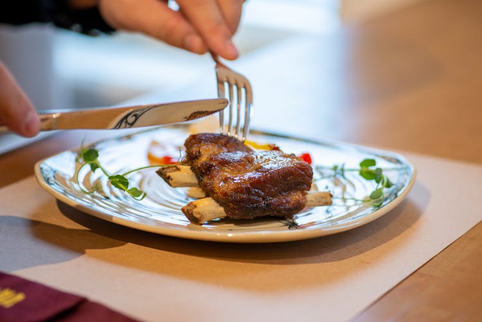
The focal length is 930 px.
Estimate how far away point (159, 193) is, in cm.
67.0
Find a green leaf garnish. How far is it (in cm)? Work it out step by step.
Pixel: (114, 178)
Endpoints: (75, 160), (146, 193)
Size in the image = sqrt((146 - 75)^2 + (193 - 160)^2) = 78 px
Real size: about 5.6 cm
Depth = focal length * real size / size in the image = 930 * 5.6 / 78 = 66.8 cm
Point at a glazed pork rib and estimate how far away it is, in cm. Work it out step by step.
Pixel: (242, 180)
Endpoints: (160, 169), (330, 195)
Size in the image = sqrt((330 - 160)^2 + (195 - 169)^2) = 172 px
Real size: about 11.4 cm
Depth = focal length * real size / size in the image = 930 * 11.4 / 172 = 61.6 cm
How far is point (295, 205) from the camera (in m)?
0.618
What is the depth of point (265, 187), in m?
0.609
